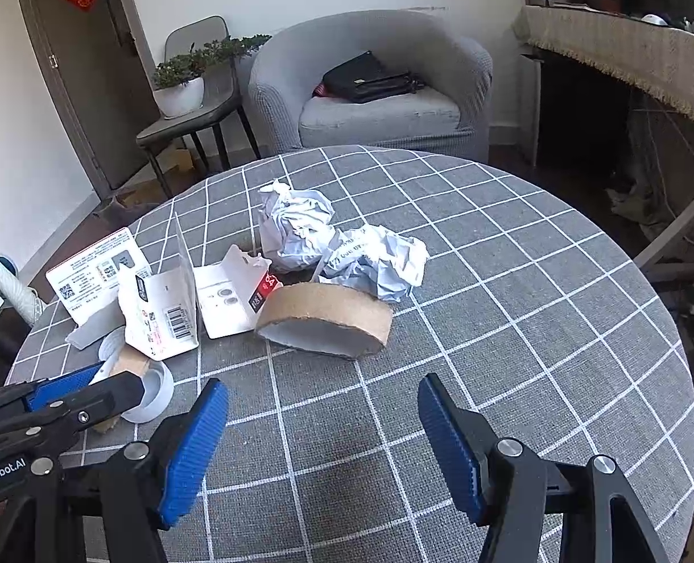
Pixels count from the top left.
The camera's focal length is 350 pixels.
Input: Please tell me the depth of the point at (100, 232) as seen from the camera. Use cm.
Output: 156.8 cm
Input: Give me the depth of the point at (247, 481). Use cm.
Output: 12.5 cm
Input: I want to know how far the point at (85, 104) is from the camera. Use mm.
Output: 1627 mm
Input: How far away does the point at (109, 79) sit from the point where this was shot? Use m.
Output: 1.770 m
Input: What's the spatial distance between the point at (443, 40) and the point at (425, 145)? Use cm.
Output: 36.8 cm
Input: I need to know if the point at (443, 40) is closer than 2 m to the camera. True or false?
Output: True
